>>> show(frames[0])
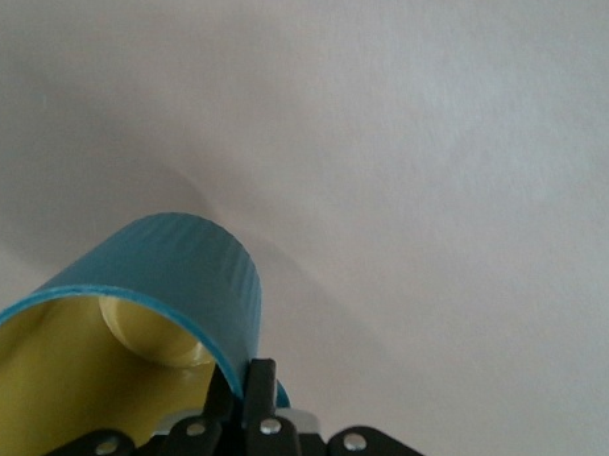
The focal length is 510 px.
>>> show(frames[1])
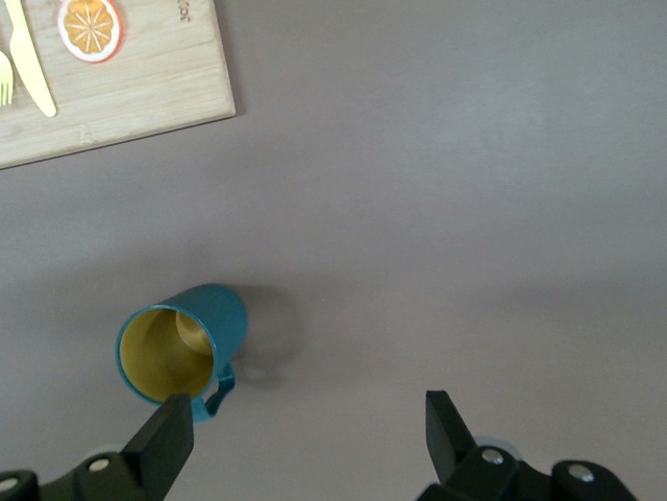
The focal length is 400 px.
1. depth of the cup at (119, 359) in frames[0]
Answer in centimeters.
approximately 21.7 cm
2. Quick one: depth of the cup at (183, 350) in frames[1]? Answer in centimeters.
approximately 39.3 cm
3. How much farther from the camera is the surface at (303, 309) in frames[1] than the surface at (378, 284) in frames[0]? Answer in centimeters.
11.3 cm
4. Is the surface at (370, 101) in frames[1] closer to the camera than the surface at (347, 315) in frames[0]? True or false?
false
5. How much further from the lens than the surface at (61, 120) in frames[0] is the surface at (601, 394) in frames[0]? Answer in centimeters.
approximately 6.3 cm
